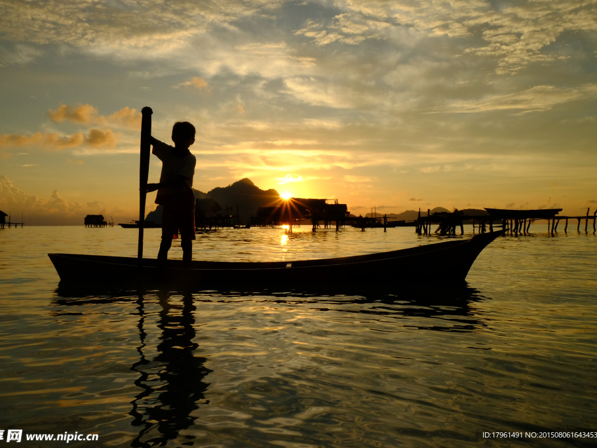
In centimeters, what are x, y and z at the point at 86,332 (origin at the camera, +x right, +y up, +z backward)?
(-246, -126, -446)

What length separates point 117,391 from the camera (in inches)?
109

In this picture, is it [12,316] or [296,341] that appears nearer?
[296,341]

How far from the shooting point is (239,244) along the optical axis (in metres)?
23.1

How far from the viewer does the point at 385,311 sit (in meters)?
5.76

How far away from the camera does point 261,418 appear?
95.1 inches

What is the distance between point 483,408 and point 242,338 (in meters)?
2.48

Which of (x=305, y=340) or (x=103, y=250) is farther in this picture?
(x=103, y=250)

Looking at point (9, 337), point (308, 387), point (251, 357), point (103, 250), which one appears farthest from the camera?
point (103, 250)

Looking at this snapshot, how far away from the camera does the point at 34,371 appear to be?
10.5 ft

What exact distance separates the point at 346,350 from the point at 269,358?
0.78m

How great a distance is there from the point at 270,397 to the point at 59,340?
279 cm

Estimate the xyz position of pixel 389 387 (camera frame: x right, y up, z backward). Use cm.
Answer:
(68, -123, -289)

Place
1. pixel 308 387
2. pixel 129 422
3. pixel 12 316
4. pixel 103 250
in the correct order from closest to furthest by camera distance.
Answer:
pixel 129 422 < pixel 308 387 < pixel 12 316 < pixel 103 250

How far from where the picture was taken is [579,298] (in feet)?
22.8

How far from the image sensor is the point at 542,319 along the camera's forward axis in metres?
5.31

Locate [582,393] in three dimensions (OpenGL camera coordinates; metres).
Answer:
(2.09, -1.25, -2.86)

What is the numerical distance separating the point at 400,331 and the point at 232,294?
3.52 m

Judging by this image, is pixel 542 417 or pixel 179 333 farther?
pixel 179 333

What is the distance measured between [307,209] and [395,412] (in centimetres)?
5695

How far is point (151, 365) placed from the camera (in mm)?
3362

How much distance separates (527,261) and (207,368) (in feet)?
44.7

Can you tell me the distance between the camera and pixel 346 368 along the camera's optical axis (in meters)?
3.27
